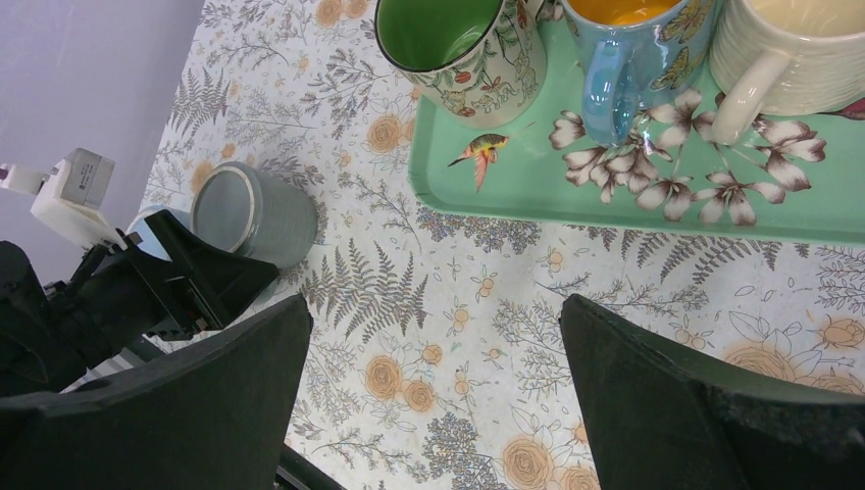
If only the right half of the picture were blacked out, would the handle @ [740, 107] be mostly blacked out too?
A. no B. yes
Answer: B
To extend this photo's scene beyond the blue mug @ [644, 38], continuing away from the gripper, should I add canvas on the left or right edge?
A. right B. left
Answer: A
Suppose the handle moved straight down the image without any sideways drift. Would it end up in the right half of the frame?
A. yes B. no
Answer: A
